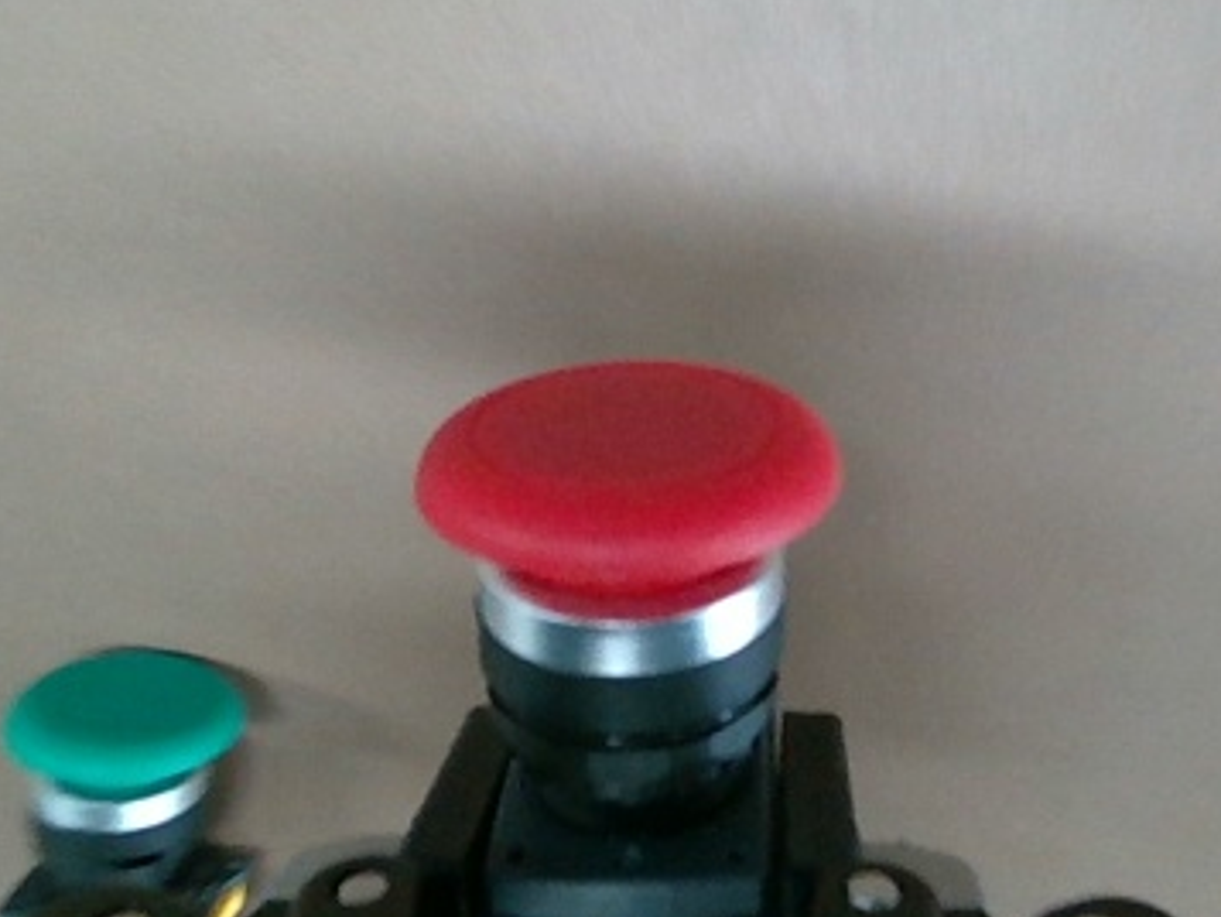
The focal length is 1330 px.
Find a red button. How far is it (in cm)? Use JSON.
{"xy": [627, 494], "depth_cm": 11.8}
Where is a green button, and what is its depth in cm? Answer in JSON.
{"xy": [117, 720], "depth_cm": 22.9}
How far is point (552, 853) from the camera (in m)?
0.123
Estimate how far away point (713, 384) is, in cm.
14.1
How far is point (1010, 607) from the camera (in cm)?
24.7
